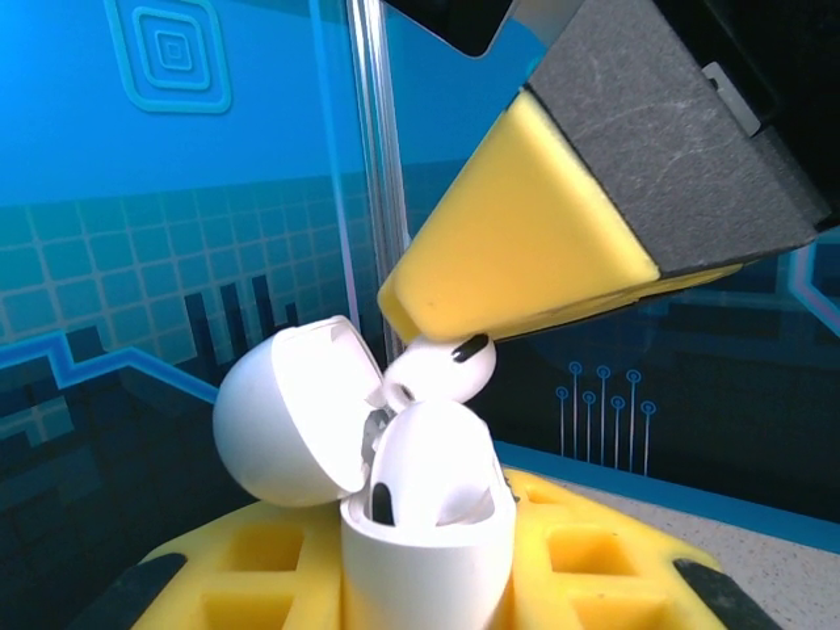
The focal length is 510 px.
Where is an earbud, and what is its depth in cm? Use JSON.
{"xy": [433, 370], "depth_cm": 8.3}
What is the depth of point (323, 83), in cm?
66.0
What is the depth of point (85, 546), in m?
0.467
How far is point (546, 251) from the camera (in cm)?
7.5
